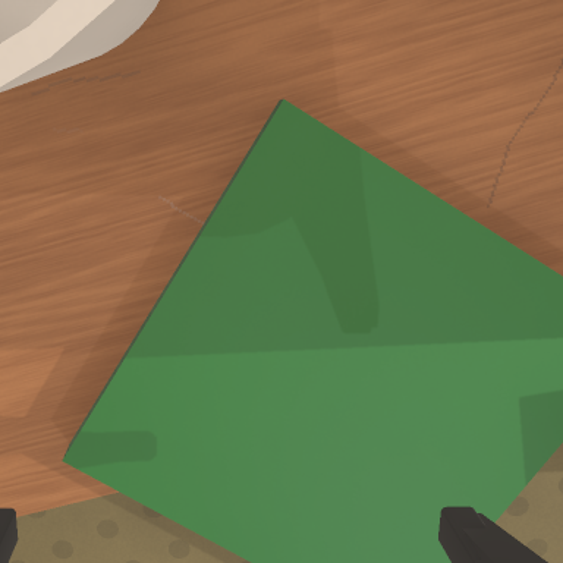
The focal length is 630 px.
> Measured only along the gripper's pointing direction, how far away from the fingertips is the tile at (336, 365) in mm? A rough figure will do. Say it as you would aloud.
thirty-six millimetres
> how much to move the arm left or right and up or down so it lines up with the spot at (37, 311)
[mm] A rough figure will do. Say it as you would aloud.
left by forty-seven millimetres; up by twenty-nine millimetres
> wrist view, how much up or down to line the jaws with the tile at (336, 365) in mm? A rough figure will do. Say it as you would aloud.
up by nineteen millimetres
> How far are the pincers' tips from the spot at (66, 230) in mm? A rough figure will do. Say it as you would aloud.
seventy-eight millimetres
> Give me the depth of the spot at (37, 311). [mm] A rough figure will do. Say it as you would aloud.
one hundred sixty-two millimetres
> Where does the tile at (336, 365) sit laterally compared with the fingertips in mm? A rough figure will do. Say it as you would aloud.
right by twenty-eight millimetres
